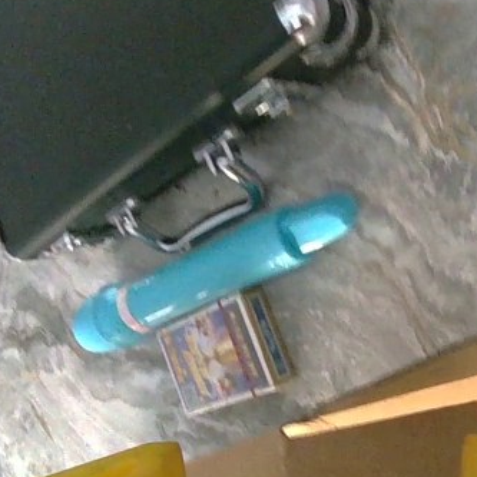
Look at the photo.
Please say whether the box located at (224, 353) is narrow enough for gripper fingers that open to 9.8 centimeters.
1) Yes 2) No
1
Relative to the black case located at (109, 39), which way is the box located at (224, 353) in the photo: right or left?
1) right 2) left
1
What vertical direction in the picture is the black case located at (109, 39) from the box located at (224, 353), up or down?
1) up 2) down
1
